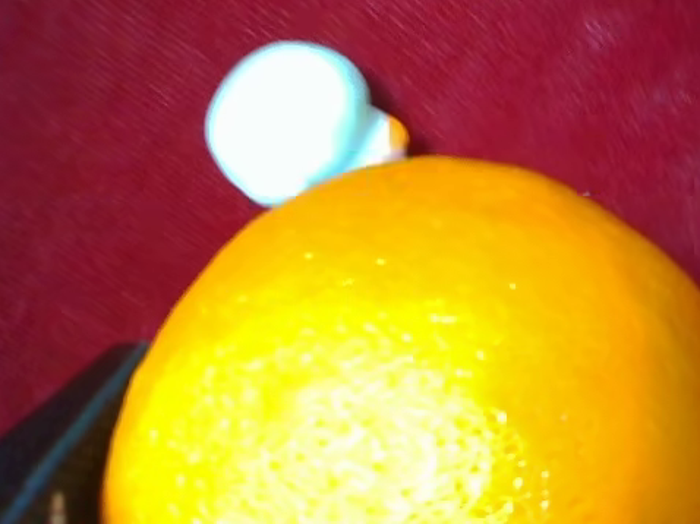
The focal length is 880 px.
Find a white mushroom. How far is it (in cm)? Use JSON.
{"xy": [289, 120], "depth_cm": 22.7}
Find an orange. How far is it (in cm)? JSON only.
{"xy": [442, 350], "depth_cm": 7.6}
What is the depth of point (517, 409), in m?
0.074
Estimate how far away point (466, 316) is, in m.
0.078
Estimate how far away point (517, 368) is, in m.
0.076
